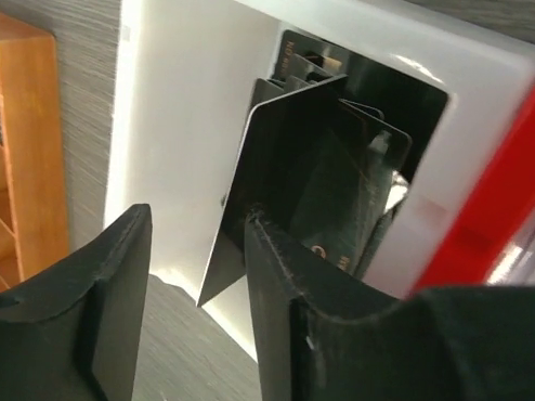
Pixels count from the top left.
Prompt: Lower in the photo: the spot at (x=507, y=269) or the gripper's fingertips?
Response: the spot at (x=507, y=269)

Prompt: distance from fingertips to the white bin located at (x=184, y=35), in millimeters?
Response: 65

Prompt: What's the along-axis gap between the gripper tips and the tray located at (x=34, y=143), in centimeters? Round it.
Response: 17

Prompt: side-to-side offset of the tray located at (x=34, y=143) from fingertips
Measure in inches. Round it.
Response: left 5

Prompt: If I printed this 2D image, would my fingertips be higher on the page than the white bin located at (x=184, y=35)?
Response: no

